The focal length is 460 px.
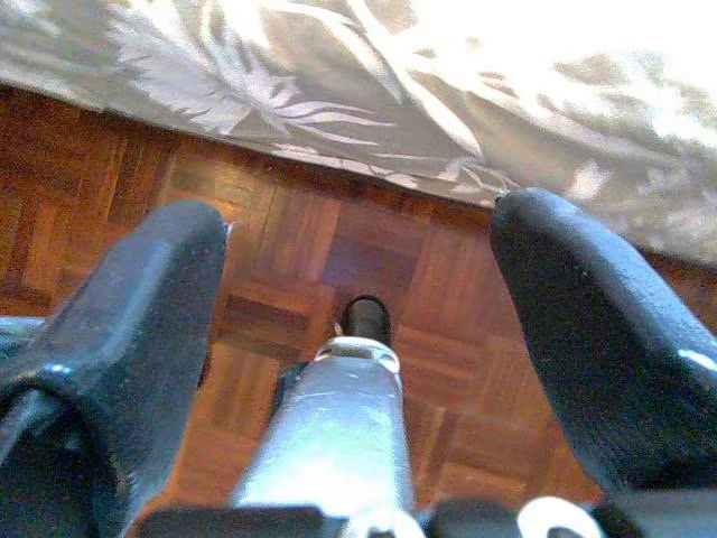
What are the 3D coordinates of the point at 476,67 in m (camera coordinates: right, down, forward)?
(0.078, -0.125, 0.279)

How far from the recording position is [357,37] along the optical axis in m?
0.279

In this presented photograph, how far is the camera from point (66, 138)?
27.10 inches

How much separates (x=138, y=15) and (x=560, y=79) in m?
0.283

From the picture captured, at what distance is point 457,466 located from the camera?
70.4cm

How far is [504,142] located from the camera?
0.351 meters

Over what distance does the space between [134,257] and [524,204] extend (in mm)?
73

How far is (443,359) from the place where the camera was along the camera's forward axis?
69.1 cm

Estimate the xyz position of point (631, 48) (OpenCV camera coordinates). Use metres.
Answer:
(0.165, -0.129, 0.260)

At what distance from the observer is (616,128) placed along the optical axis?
0.308m

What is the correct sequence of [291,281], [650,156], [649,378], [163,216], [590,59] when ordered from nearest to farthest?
[649,378] < [163,216] < [590,59] < [650,156] < [291,281]

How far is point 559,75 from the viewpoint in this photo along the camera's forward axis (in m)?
0.275

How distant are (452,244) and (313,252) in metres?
0.213

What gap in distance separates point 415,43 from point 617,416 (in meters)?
0.261

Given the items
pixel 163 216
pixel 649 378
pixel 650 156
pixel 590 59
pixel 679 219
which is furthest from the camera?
pixel 679 219

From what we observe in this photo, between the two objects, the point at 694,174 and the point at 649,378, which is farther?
the point at 694,174

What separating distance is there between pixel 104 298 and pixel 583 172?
0.399 meters

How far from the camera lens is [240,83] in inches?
14.11

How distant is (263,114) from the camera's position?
1.370 ft

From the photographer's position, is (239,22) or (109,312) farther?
(239,22)

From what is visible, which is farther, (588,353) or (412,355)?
(412,355)

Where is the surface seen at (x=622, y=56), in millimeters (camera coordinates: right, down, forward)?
(162, -126, 263)
